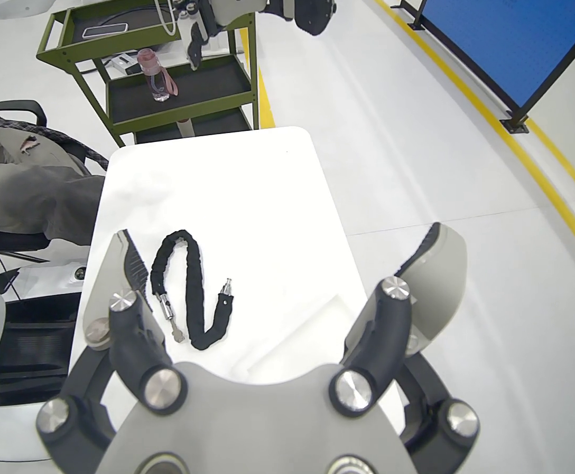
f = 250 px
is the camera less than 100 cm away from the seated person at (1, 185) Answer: yes
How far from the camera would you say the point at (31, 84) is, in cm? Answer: 161.3
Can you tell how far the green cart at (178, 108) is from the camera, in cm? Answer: 96.3
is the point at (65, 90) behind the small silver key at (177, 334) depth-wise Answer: yes
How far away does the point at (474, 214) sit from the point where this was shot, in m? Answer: 1.414
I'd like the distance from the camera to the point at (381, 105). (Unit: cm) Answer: 175.5
